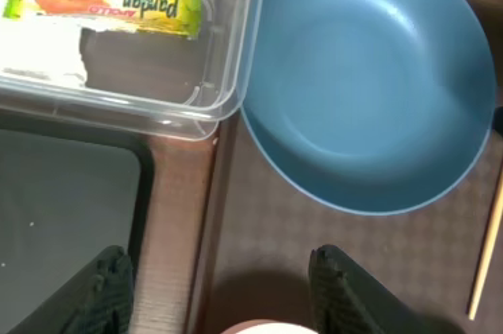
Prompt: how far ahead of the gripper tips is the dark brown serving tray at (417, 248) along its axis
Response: 19.7 cm

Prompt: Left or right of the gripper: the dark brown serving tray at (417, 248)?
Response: right

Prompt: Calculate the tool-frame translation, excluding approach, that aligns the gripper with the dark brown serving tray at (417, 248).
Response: right by 16.1 cm and down by 17.9 cm

